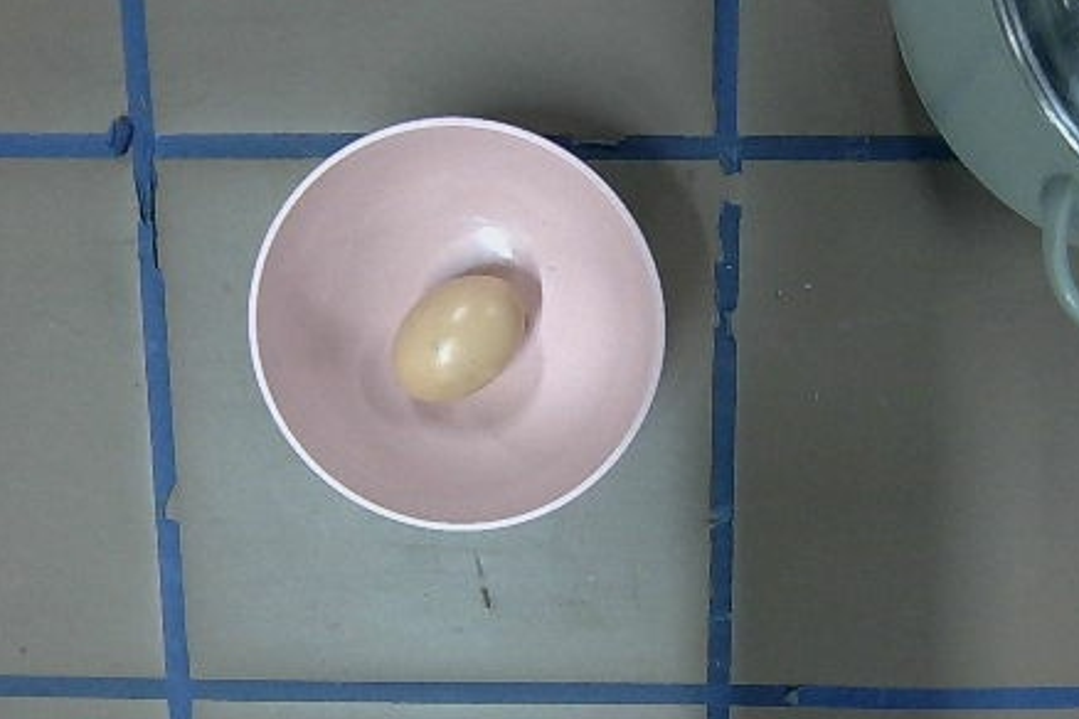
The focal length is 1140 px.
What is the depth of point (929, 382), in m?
0.456
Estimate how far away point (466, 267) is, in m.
0.446
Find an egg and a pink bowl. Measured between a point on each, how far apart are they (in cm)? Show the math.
Egg: pixel (464, 328), depth ≈ 42.1 cm
Pink bowl: pixel (420, 205), depth ≈ 42.6 cm
Gap in the image plane ≈ 4.9 cm
Depth gap = 42.6 - 42.1 = 0.5 cm
Total distance = √(gap in the image plane² + depth gap²) = √(4.9² + 0.5²) = 4.9 cm
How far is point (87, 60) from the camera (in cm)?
43.8
